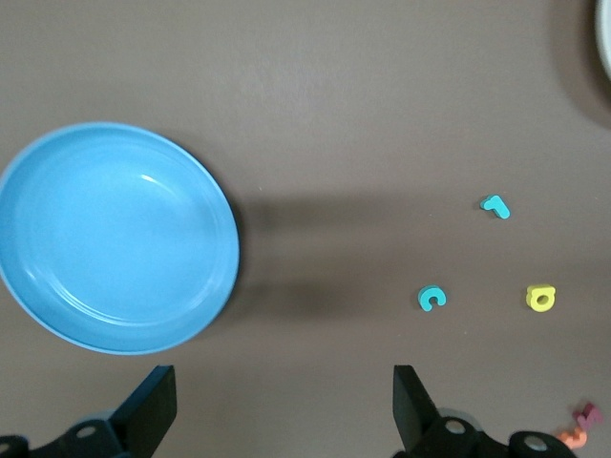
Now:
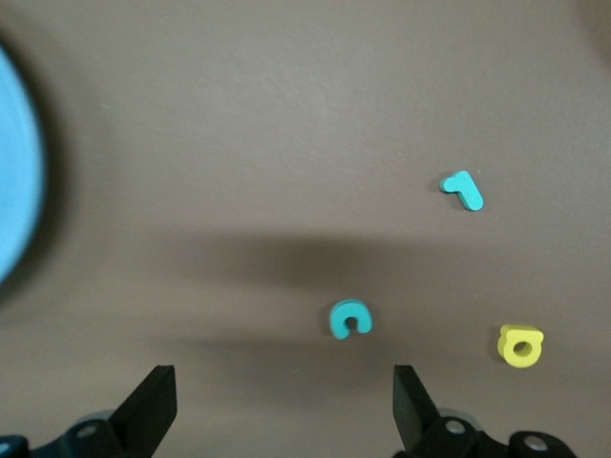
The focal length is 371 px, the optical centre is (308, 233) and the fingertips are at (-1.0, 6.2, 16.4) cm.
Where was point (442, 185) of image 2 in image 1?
[482, 205]
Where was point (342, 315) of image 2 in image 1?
[427, 296]
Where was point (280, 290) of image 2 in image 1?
[384, 285]
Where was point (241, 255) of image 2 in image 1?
[356, 264]
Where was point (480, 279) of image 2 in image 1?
[511, 260]
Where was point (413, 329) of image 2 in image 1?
[472, 298]
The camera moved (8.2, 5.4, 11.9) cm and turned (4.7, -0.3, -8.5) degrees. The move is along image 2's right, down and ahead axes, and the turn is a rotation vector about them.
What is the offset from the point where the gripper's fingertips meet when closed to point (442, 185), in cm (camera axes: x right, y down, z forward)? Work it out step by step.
Match in image 1: (482, 205)
Lens distortion: small
Corrected for the turn = (482, 205) rotated by (-4.7, 0.3, 8.5) degrees = (484, 262)
Disparity in y = 262 - 185 = 77 px
Pixels from centre = 262 - 233 = 29 px
Depth = (focal length × move down - pixels from centre × move ahead) / disparity = (371 × 5.4 - 29 × 11.9) / 77 = (2003.4 - 345.1) / 77 = 1658.3 / 77 = 21.5 cm
Right of the camera = (x - centre x) × depth / focal length = (442 - 308) × 21.5 / 371 = 7.8 cm
Down from the camera = (y - centre y) × depth / focal length = (185 - 233) × 21.5 / 371 = -2.8 cm
From the fingertips = (right, down, depth) - fingertips = (7.8, -2.8, 21.5) - (-1.0, 6.2, 16.4) = (8.8, -9.0, 5.1) cm
Between the fingers? no
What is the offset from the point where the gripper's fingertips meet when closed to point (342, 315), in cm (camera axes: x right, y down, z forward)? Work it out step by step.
Match in image 1: (427, 296)
Lens distortion: small
Corrected for the turn = (427, 296) rotated by (-4.7, 0.3, 8.5) degrees = (418, 345)
Disparity in x = 418 - 342 = 76 px
Pixels from centre = 418 - 308 = 110 px
Depth = (focal length × move right - pixels from centre × move ahead) / disparity = (371 × 8.2 - 110 × 11.9) / 76 = (3042.2 - 1309) / 76 = 1733.2 / 76 = 22.8 cm
Right of the camera = (x - centre x) × depth / focal length = (342 - 308) × 22.8 / 371 = 2.1 cm
Down from the camera = (y - centre y) × depth / focal length = (315 - 233) × 22.8 / 371 = 5.0 cm
From the fingertips = (right, down, depth) - fingertips = (2.1, 5.0, 22.8) - (-1.0, 6.2, 16.4) = (3.1, -1.2, 6.4) cm
Between the fingers? no
